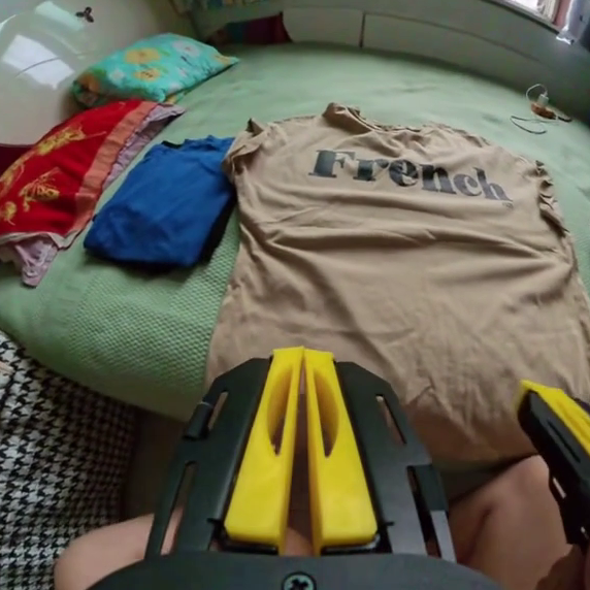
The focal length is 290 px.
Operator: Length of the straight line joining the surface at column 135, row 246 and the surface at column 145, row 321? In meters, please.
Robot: Roughly 0.178m.
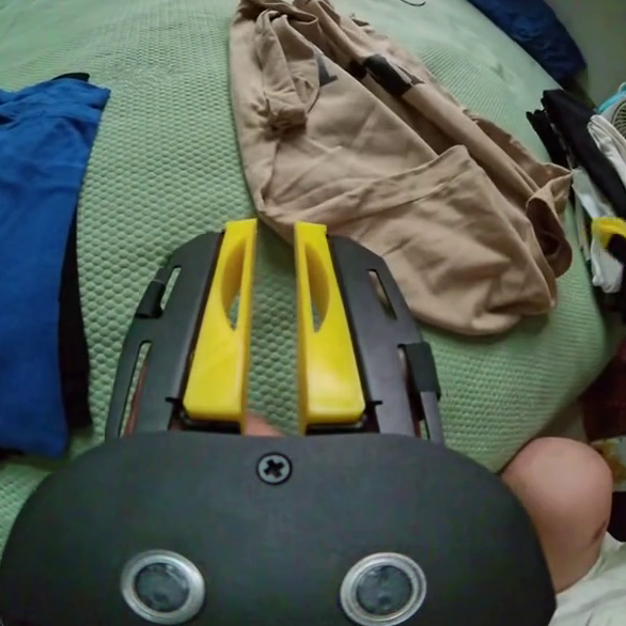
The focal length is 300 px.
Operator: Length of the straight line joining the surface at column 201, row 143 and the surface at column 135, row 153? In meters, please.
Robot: Roughly 0.075m.
